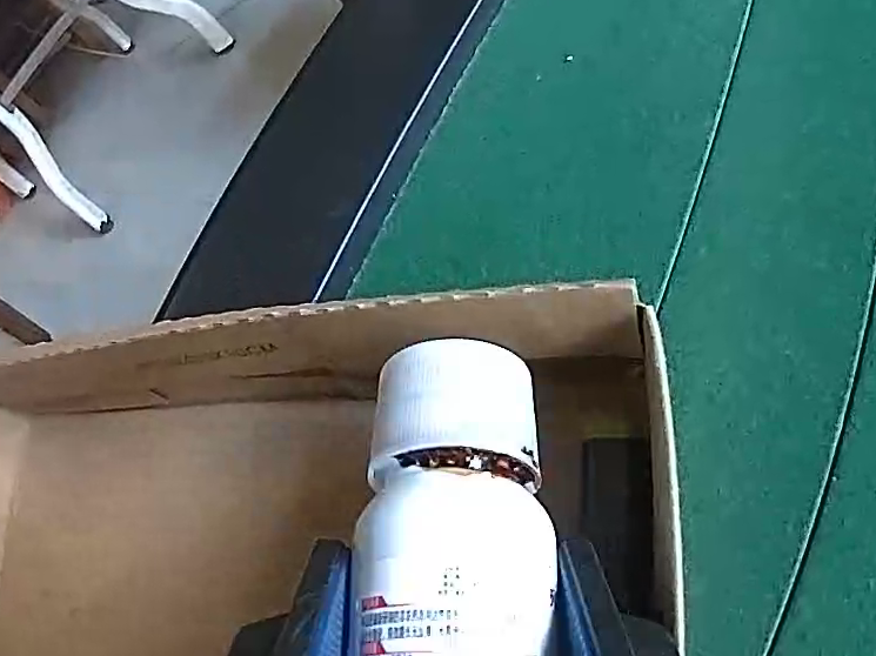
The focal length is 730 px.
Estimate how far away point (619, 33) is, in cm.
20.6
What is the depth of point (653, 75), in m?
0.194
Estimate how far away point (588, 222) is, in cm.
18.4
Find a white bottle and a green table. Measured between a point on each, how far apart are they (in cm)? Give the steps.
White bottle: at (455, 600), depth ≈ 9.9 cm
Green table: at (873, 106), depth ≈ 16.3 cm
Difference across the image ≈ 15.4 cm
Depth difference = 16.3 − 9.9 = 6.4 cm
Straight-line distance = √(difference across the image² + depth difference²) = √(15.4² + 6.4²) = 16.7 cm
